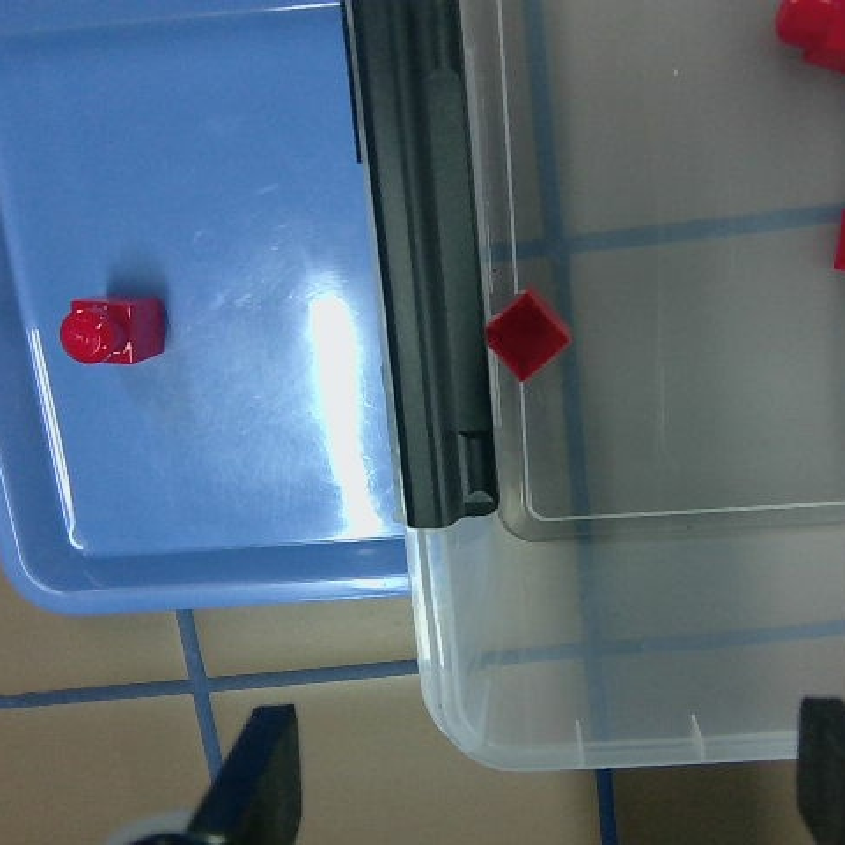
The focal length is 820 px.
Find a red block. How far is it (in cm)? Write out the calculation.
Location: (529, 335)
Opposite edges: (505, 310), (549, 360)
Apparent size = sqrt((549 - 505)^2 + (360 - 310)^2) = 67 px
Physical size ≈ 3.1 cm
Distance = focal length * physical size / apparent size = 820 * 3.1 / 67 = 37.9 cm
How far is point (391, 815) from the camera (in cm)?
51.1
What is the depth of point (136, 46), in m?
0.41
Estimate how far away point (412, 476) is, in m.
0.28
